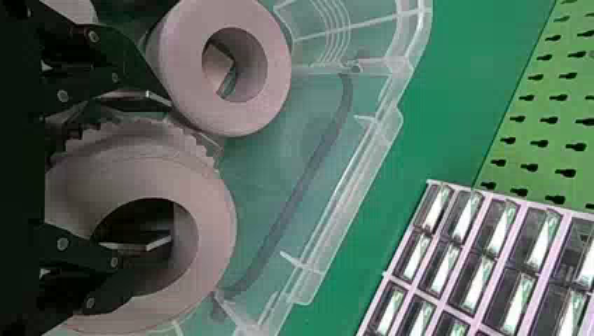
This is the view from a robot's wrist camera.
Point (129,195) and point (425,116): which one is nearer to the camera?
point (129,195)

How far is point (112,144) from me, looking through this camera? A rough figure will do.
roughly 6 in

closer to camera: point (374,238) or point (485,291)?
point (485,291)

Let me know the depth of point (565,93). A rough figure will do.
roughly 22 in

